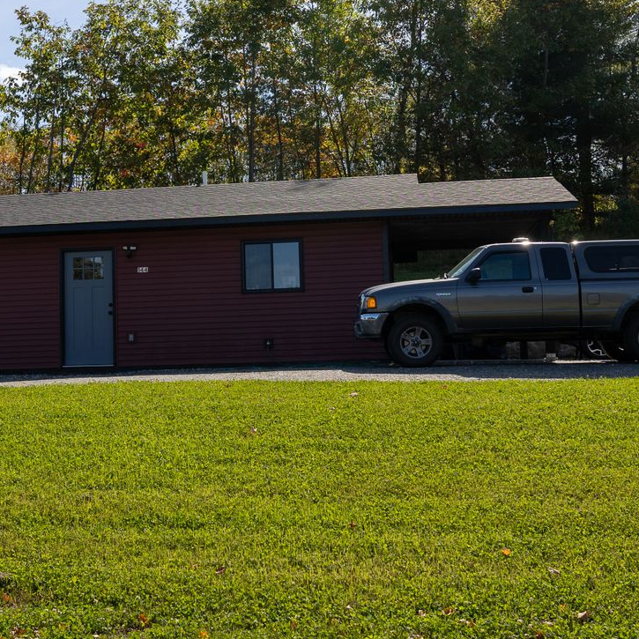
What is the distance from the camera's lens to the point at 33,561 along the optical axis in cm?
597

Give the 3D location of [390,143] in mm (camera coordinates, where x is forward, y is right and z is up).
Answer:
(31724, 2481, 6167)

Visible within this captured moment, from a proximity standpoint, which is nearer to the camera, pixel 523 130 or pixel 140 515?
pixel 140 515

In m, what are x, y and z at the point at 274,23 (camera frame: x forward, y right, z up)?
(33.19, -1.66, 11.00)

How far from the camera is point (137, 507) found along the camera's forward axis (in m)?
6.89

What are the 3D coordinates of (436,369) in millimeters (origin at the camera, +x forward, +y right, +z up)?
(13475, 1697, -723)

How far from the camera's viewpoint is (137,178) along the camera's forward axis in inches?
1287

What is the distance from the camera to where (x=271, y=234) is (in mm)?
16686

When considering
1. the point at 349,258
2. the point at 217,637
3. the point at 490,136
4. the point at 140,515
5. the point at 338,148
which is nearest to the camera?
the point at 217,637

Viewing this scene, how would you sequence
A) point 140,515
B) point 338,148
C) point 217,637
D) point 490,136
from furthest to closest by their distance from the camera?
point 338,148
point 490,136
point 140,515
point 217,637

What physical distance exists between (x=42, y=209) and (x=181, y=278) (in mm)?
3455

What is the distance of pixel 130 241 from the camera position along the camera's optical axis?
16762mm

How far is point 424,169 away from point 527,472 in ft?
81.0

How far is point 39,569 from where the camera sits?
19.1ft

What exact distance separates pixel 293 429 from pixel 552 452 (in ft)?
7.91

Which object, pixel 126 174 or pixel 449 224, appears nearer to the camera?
pixel 449 224

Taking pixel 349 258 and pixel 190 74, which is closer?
pixel 349 258

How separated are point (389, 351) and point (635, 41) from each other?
826 inches

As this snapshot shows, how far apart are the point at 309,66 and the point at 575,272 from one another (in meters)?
20.6

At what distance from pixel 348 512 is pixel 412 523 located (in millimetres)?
491

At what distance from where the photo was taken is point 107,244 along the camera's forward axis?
16.8 meters

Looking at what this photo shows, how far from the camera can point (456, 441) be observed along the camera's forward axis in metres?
8.43

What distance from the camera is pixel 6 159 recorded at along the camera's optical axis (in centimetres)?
3984
